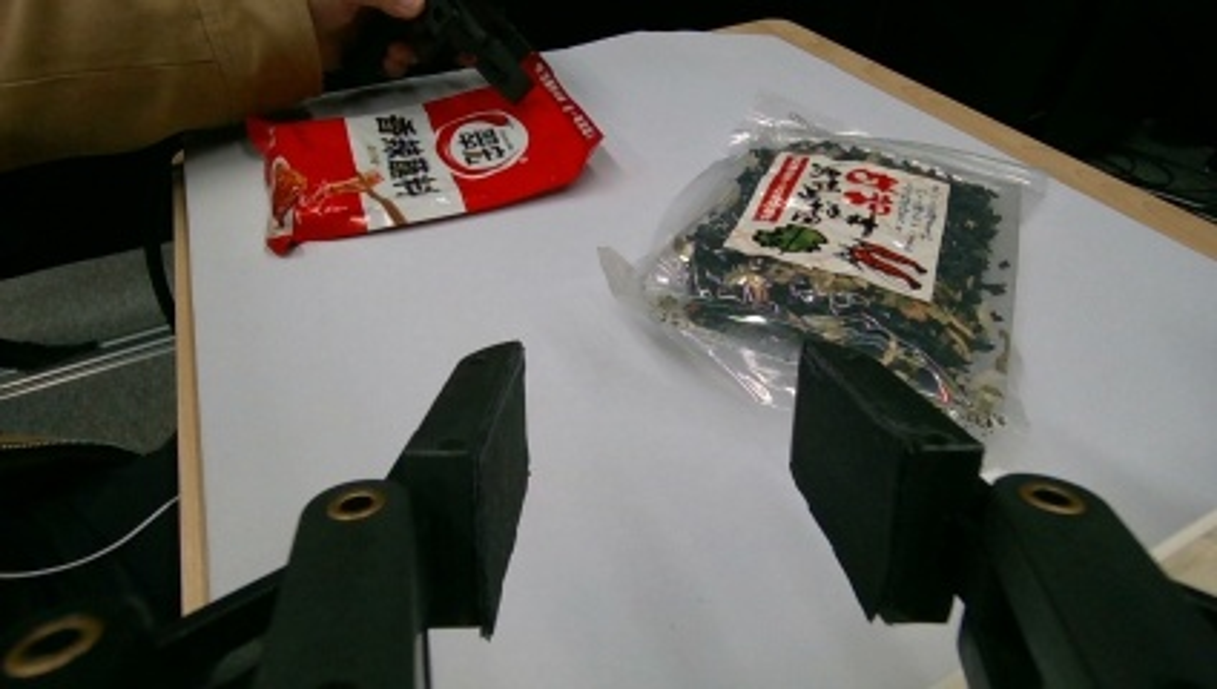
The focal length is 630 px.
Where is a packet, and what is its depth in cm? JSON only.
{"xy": [463, 153], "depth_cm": 42.3}
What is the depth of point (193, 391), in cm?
29.5
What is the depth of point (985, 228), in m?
0.33
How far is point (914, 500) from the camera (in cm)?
7.1
